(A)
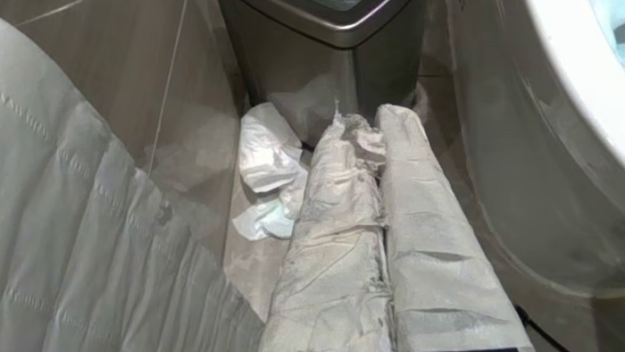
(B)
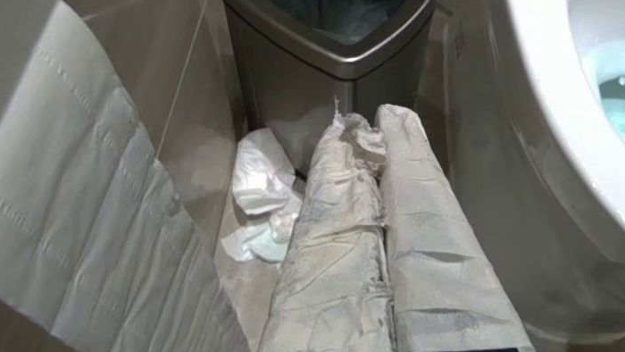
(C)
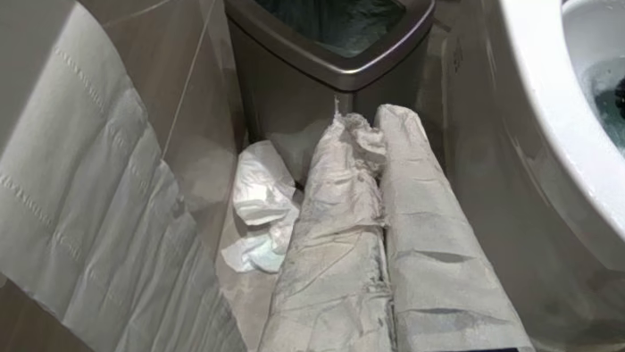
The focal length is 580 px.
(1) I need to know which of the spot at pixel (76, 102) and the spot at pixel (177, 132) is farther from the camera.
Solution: The spot at pixel (177, 132) is the more distant one.
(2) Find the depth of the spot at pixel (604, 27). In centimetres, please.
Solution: Estimated at 63.1 centimetres.
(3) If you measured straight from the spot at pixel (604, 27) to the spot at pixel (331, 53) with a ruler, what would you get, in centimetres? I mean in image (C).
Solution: That's roughly 30.2 centimetres.
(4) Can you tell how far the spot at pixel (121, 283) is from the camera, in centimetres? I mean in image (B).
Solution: Approximately 29.1 centimetres.
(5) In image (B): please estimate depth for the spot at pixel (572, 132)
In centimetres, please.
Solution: That's 41.1 centimetres.
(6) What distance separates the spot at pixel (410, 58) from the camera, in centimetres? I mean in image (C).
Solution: Maybe 68.2 centimetres.
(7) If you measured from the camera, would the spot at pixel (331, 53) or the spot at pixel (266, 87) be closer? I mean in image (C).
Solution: I'd say the spot at pixel (331, 53).
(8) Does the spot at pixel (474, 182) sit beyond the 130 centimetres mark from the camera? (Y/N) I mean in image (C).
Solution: N
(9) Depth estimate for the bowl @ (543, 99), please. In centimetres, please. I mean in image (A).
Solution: The bowl @ (543, 99) sits about 42.3 centimetres away.
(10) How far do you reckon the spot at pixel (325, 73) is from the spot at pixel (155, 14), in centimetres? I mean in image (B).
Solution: That's roughly 19.2 centimetres.
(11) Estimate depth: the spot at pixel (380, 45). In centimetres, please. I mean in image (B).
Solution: Somewhere near 62.0 centimetres.
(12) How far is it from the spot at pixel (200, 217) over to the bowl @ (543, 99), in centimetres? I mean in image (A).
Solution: That's roughly 42.5 centimetres.
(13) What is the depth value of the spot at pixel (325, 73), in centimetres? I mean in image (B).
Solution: Close to 64.2 centimetres.
